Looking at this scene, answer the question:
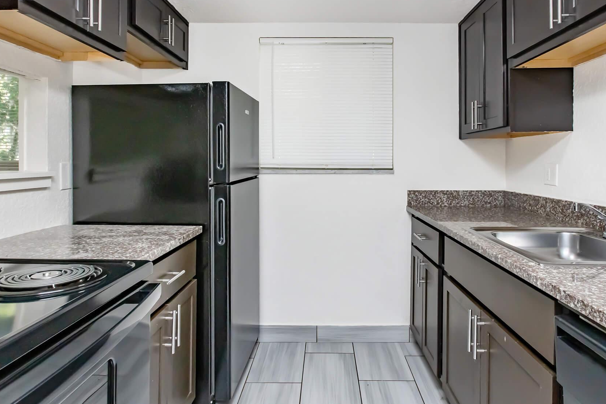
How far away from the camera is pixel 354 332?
287 centimetres

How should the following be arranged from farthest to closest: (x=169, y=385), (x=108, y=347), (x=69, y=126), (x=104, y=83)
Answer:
1. (x=104, y=83)
2. (x=69, y=126)
3. (x=169, y=385)
4. (x=108, y=347)

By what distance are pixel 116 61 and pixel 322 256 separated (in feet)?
6.38

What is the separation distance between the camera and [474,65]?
2.41 metres

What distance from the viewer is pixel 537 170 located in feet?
7.50

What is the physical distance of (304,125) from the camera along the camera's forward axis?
2.82m

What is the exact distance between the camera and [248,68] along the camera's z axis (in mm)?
2817

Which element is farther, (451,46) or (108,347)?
(451,46)

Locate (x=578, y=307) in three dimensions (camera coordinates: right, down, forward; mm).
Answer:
(644, 246, 872)

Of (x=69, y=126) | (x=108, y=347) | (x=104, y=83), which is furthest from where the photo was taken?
(x=104, y=83)

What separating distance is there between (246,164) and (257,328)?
1194mm

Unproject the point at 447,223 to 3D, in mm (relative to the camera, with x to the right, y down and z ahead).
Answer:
(753, 109, 1968)

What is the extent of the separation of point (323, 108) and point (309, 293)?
1352mm

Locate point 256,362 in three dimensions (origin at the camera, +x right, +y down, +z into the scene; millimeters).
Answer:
(-282, 1020, 2627)

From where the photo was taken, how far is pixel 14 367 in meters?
0.81

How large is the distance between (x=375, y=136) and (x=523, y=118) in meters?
1.07

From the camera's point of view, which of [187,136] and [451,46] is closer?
[187,136]

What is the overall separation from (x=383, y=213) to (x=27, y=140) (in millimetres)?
2124

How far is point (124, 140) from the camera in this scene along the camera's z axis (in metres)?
2.04

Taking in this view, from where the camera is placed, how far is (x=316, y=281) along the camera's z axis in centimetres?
290

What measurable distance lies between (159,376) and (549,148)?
228 cm

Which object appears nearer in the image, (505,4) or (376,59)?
(505,4)

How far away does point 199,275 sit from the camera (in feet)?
6.65
